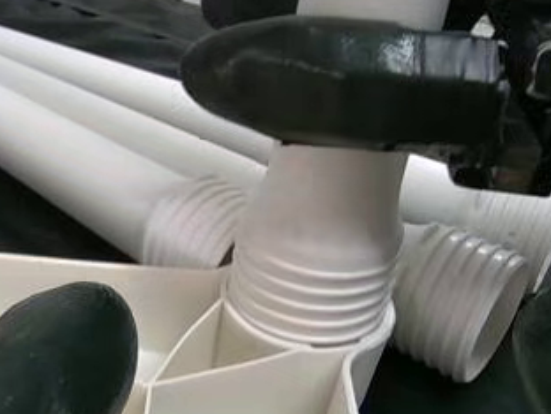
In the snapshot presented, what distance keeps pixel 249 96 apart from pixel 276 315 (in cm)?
6.9

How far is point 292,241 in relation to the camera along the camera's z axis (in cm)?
19.5

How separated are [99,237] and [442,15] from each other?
165 millimetres

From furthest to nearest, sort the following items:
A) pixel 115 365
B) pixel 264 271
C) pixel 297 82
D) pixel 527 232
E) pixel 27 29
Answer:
1. pixel 27 29
2. pixel 527 232
3. pixel 264 271
4. pixel 297 82
5. pixel 115 365

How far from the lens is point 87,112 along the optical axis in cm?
35.6

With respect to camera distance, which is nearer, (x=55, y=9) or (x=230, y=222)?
(x=230, y=222)

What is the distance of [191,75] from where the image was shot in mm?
171

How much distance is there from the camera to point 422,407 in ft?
0.712

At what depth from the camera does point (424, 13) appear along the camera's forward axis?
0.160m

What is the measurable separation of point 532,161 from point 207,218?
0.114 m

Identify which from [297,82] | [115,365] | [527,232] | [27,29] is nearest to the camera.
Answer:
[115,365]

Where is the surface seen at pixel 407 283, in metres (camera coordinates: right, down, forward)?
(0.044, 0.026, 0.238)

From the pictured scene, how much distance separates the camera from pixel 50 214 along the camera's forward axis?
0.978 feet

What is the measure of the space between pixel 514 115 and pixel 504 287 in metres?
0.088

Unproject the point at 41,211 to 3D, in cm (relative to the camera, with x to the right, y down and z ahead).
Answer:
(-9.8, 0.2, 30.0)

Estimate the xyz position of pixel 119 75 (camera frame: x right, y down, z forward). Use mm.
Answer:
(-83, -70, 391)

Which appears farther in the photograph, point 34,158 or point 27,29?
point 27,29

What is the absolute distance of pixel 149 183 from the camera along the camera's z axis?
0.272 m

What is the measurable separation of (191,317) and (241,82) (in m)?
0.096

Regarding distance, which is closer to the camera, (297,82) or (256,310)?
(297,82)

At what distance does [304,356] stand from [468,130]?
0.075 m

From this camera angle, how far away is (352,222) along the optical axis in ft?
0.619

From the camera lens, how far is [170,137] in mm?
332
